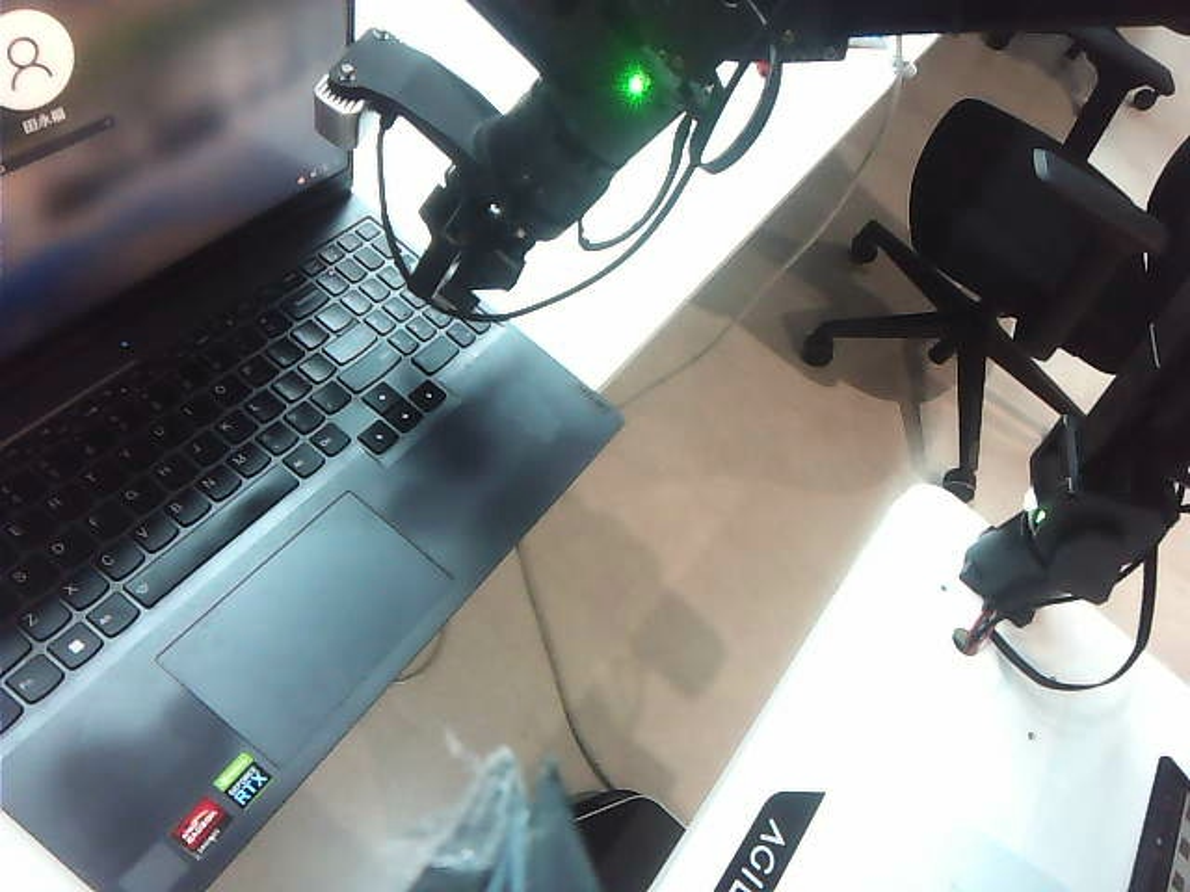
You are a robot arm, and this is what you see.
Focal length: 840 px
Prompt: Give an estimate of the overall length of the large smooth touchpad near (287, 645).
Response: About 0.12m, I think.

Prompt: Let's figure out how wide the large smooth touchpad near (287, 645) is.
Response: I'd estimate 0.08m.

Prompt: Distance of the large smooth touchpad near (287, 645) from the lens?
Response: Roughly 0.40m from the viewpoint.

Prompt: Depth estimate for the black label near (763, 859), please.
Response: Looks like 0.45m.

